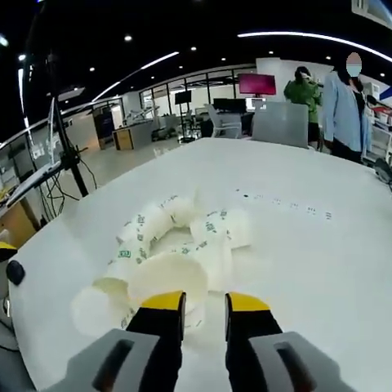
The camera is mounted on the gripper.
hey which is further back, point (x=340, y=179) or point (x=130, y=76)
Point (x=130, y=76) is further away.

How far off is the stand located at (x=69, y=158) from point (x=340, y=179) in m?
Looks like 1.044 metres.

How far off is the stand located at (x=69, y=158) from whoever took this picture in m?
Looks like 0.586 metres.

Camera-to-point (x=158, y=149) range in m?
Roughly 4.167 metres from the viewpoint.

dist point (x=158, y=149) to point (x=130, y=76) in m?
approx 2.785 metres

